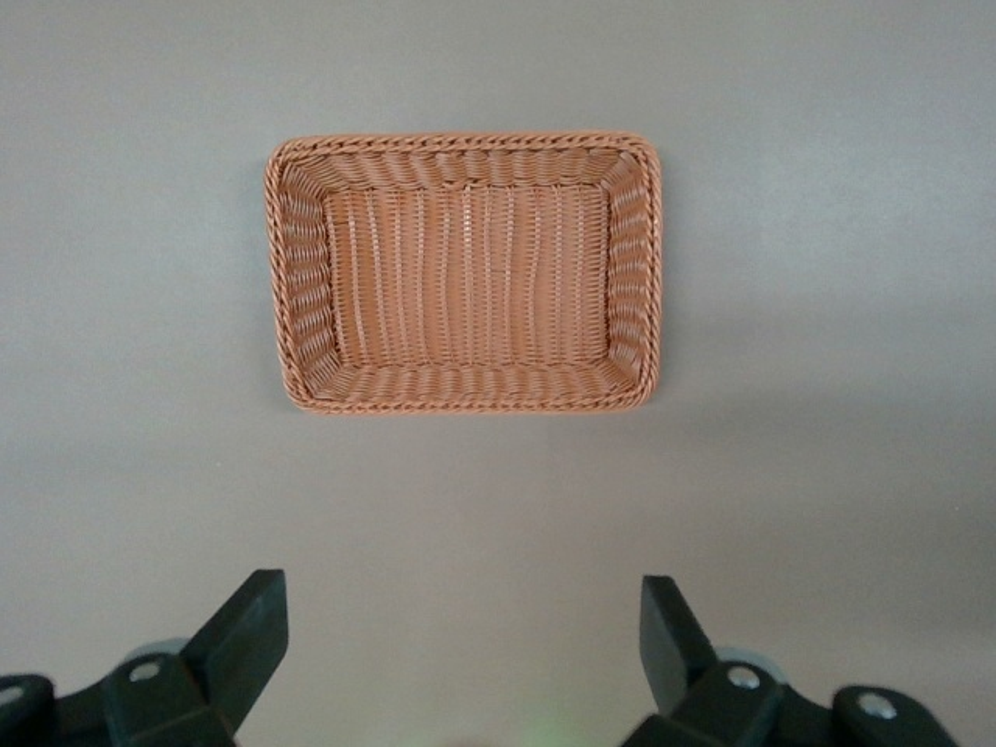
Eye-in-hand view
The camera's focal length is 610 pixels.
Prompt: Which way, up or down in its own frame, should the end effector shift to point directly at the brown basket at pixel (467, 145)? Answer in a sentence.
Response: In the end effector's frame, pointing straight at the brown basket at pixel (467, 145) requires the gripper to move up.

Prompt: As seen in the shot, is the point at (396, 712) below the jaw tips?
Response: Yes.

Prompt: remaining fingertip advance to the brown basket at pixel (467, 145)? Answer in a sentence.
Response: Counting only the direction the gripper points, the brown basket at pixel (467, 145) is ahead of the jaw tips by 375 millimetres.

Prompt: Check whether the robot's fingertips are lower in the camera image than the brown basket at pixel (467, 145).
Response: Yes.

